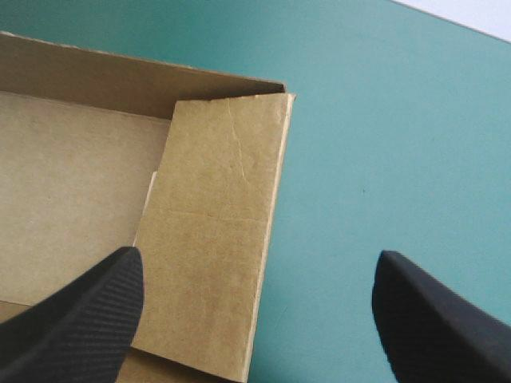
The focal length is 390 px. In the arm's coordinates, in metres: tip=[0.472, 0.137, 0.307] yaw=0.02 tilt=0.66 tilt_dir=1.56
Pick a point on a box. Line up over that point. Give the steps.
Box: at (126, 151)
Where the gripper would land: (249, 284)
Offset right in the picture: about -0.113 m
Offset up in the picture: about 0.116 m
Picture right, in the arm's axes = (cos(yaw), sin(yaw)) = (cos(0.02), sin(0.02)) = (1.000, 0.020)
Picture up, in the arm's axes = (-sin(yaw), cos(yaw)) = (-0.020, 1.000)
Move = offset right * picture right + offset up * picture up = -0.113 * (1.000, 0.020) + 0.116 * (-0.020, 1.000) = (-0.115, 0.114) m
Target = tip + move = (0.472, 0.137) + (-0.115, 0.114) = (0.357, 0.251) m
Distance to move = sqrt((-0.115)^2 + 0.114^2) = 0.162 m
Lined up before the move (within 0.02 m)? 0.162 >= 0.02, so no
